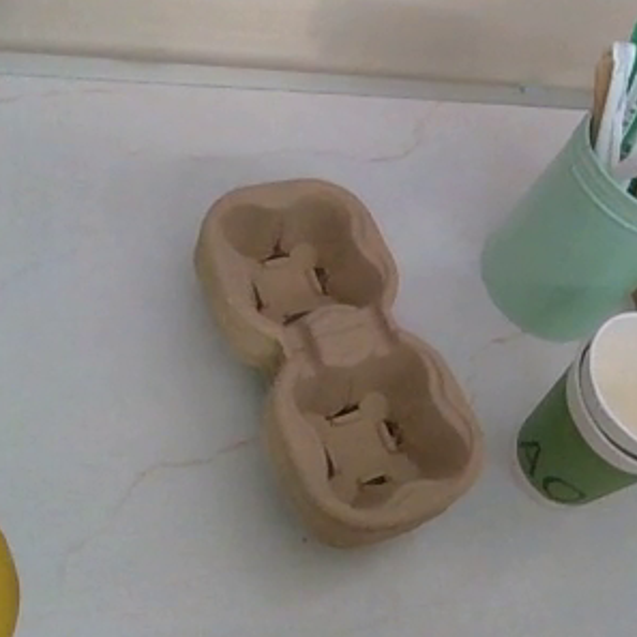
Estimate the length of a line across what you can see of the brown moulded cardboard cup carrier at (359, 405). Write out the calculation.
Real size: about 21.5 cm
Opposite edges: (270, 182), (409, 528)
Size in pixels = sqrt((409 - 270)^2 + (528 - 182)^2) = 373 px
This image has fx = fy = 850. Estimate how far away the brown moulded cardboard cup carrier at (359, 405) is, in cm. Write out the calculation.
Distance from the camera = focal length * real size / size in pixels = 850 * 21.5 / 373 = 49.0 cm
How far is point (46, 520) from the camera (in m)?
0.431
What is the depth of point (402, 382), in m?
0.486
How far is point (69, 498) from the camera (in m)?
0.441
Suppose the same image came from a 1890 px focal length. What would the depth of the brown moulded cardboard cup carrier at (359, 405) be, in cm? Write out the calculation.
Distance from the camera = focal length * real size / size in pixels = 1890 * 21.5 / 373 = 108.9 cm
